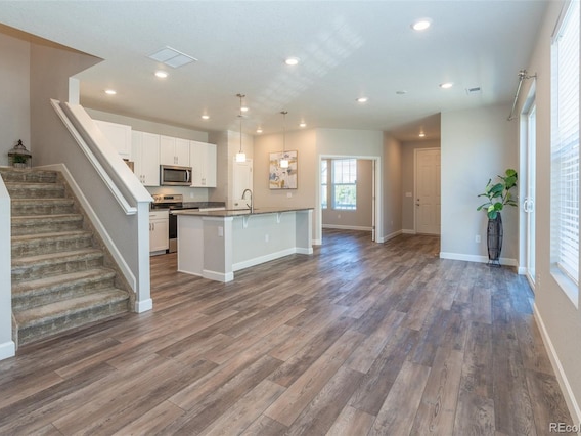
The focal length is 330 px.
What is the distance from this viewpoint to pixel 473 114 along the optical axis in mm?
5746

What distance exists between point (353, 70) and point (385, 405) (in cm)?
364

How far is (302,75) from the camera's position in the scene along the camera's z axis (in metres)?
4.26

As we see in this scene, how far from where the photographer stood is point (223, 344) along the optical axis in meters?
2.60

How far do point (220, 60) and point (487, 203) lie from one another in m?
4.86

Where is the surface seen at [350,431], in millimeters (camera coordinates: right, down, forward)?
(302, 1075, 1656)

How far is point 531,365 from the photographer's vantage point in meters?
2.29

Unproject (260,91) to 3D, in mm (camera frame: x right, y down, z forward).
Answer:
(-452, -1895, 4915)

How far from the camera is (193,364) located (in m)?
2.30

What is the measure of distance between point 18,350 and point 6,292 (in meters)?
0.47

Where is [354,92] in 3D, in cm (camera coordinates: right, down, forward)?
(96, -189, 495)

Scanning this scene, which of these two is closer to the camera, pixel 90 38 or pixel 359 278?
pixel 90 38

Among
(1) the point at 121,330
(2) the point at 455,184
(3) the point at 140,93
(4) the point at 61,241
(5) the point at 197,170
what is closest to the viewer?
(1) the point at 121,330

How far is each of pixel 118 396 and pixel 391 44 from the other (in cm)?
377

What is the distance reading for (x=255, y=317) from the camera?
3.16 meters

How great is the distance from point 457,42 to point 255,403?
3.70 meters

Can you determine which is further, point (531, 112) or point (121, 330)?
point (531, 112)

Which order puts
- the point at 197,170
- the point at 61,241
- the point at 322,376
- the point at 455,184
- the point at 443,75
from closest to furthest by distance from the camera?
1. the point at 322,376
2. the point at 61,241
3. the point at 443,75
4. the point at 455,184
5. the point at 197,170

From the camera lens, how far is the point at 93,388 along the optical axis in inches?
79.0

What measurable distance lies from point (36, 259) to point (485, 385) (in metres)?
3.90

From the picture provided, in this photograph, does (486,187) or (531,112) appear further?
(486,187)

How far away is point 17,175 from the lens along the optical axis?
13.3ft

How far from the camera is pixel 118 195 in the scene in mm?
3300
